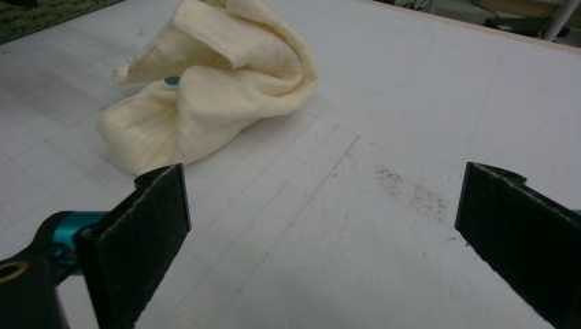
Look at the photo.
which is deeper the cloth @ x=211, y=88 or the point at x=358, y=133 The point at x=358, y=133 is the farther one.
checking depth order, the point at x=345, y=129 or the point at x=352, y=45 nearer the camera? Going with the point at x=345, y=129.
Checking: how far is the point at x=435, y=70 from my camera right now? It's roughly 30.1 centimetres from the lens.
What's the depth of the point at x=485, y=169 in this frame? Approximately 8.3 centimetres.
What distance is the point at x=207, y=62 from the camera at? Approximately 21.0 centimetres.
